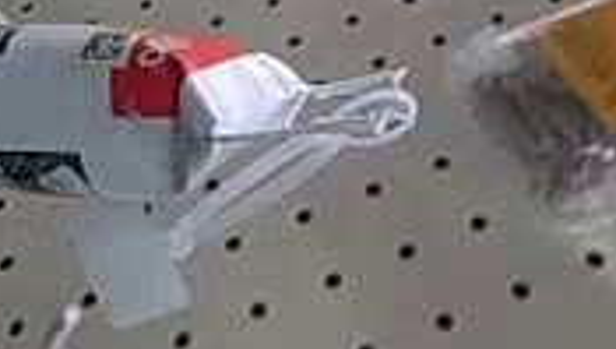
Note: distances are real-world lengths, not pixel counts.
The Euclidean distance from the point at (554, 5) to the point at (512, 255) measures 0.127 m.
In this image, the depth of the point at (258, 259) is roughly 0.292 m.
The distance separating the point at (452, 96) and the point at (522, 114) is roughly 0.112 m.
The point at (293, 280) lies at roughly 0.286 m from the camera.
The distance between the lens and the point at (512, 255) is 0.284 m.
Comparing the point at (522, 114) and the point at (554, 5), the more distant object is the point at (554, 5).
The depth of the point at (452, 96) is 0.323 m.
